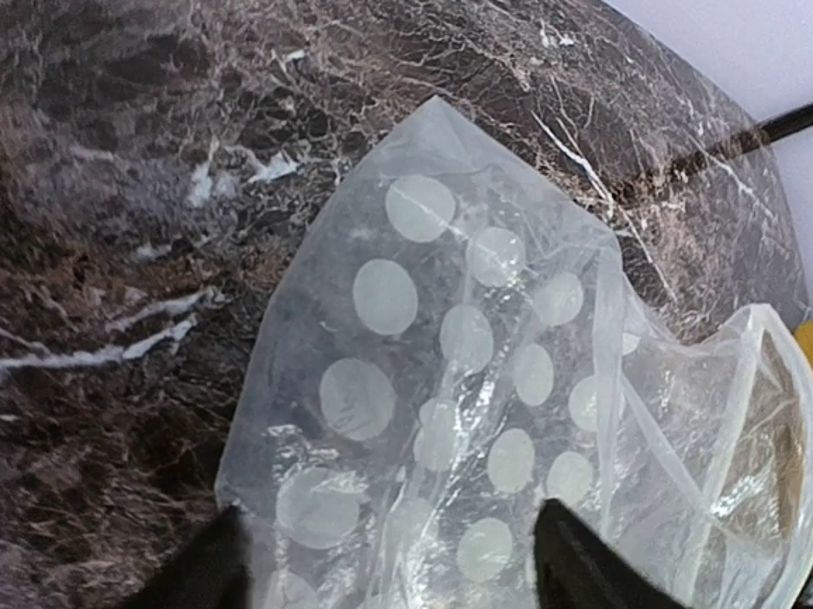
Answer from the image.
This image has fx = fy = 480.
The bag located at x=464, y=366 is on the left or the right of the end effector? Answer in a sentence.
I'd say right.
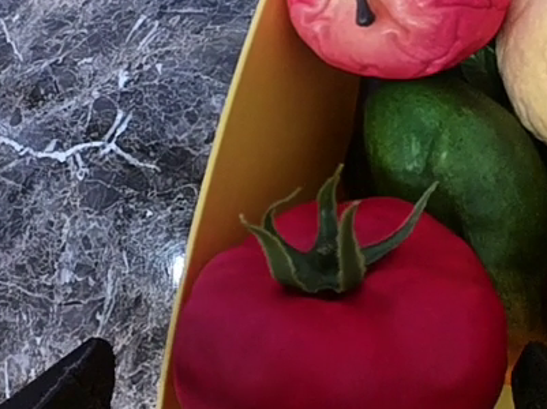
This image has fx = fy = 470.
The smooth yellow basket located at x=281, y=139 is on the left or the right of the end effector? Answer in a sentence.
I'd say left.
